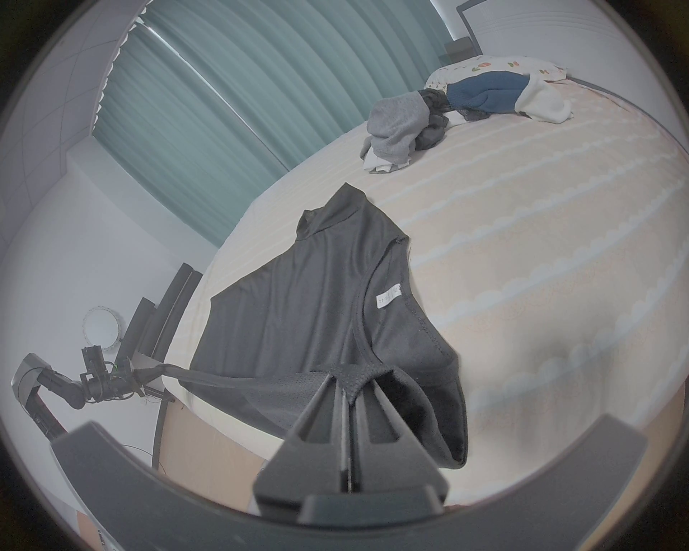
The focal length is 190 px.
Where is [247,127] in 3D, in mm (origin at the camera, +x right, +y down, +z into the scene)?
(-843, -1290, 1239)

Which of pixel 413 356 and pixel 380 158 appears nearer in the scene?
pixel 413 356

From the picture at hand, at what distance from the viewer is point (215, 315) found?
470mm

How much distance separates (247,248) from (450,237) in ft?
2.17

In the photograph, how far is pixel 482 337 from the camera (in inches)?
5.00

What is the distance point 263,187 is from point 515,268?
2.05 meters

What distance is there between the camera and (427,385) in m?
0.12

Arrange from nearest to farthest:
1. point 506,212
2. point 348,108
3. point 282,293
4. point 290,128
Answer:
1. point 506,212
2. point 282,293
3. point 348,108
4. point 290,128

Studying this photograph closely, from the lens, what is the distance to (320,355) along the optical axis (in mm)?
197

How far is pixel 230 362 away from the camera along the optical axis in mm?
302

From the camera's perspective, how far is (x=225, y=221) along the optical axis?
209.5 centimetres

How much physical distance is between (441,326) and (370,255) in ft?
0.44

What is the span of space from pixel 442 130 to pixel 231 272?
76.6 centimetres

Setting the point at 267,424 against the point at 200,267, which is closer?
the point at 267,424

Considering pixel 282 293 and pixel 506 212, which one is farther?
pixel 282 293

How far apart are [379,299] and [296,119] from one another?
1.67 meters

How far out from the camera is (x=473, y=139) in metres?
0.28

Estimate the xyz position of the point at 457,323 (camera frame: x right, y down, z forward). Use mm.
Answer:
(100, 42, 147)

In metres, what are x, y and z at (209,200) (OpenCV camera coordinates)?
(-1.627, -0.911, 1.847)

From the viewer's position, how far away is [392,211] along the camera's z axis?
0.29 m

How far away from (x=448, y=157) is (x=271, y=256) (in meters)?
0.46

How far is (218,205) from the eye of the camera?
189.7cm

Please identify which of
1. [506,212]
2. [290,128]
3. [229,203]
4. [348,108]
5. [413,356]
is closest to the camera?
[413,356]
